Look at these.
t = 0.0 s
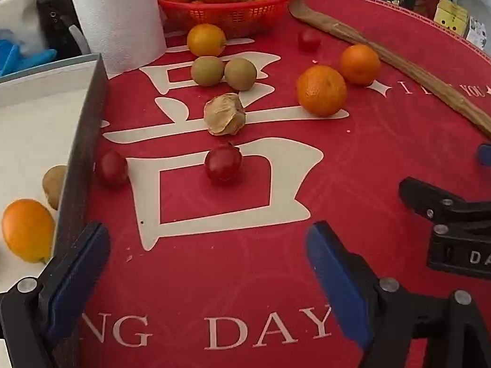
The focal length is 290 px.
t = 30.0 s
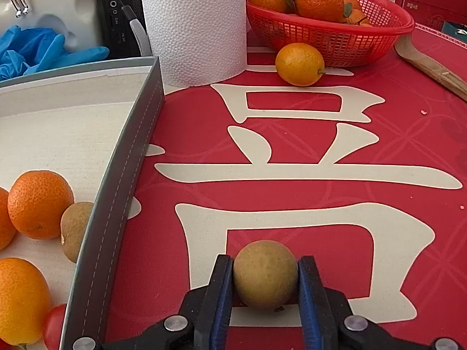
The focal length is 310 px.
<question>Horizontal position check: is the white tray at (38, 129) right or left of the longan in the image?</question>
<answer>Left.</answer>
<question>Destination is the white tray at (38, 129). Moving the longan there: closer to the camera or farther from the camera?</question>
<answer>Farther.</answer>
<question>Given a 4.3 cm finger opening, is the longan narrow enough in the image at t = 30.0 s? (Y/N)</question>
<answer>Y.</answer>
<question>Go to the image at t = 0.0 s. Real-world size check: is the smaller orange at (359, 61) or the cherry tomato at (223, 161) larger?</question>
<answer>The smaller orange.</answer>
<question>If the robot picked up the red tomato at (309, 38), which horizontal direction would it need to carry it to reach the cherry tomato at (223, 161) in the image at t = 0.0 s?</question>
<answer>Left.</answer>
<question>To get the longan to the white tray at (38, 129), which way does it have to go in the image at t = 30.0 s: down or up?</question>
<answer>Up.</answer>
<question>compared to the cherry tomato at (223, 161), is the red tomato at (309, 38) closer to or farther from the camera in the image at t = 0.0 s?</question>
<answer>Farther.</answer>
